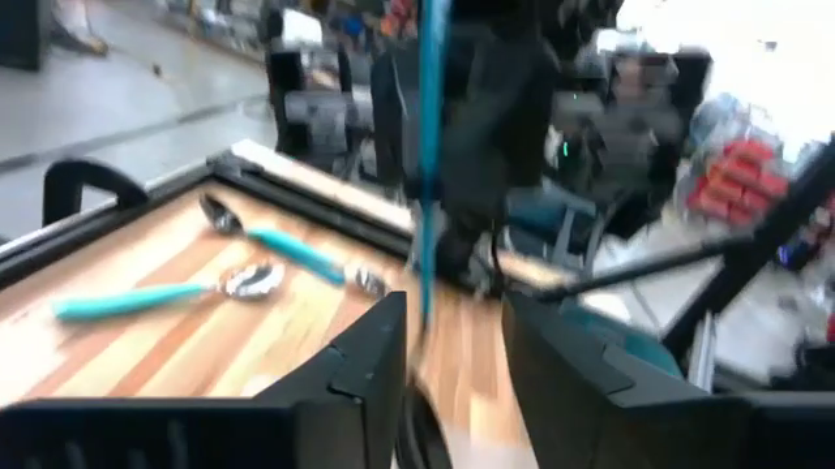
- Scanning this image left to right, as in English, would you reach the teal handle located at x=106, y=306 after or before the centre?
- before
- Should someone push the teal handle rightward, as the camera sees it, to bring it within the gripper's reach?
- yes
